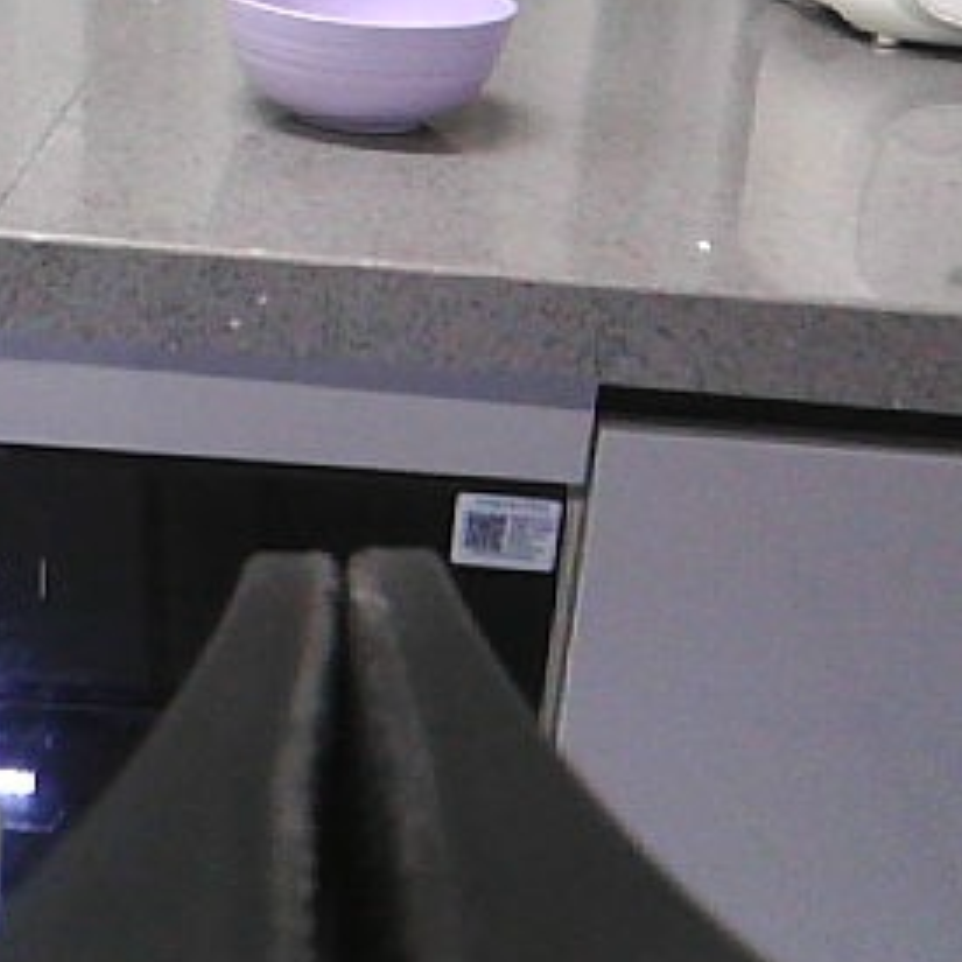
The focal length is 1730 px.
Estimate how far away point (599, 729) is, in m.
0.690
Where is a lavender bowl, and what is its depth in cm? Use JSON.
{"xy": [362, 47], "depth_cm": 72.2}
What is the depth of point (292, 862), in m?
0.079
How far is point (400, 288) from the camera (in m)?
0.615
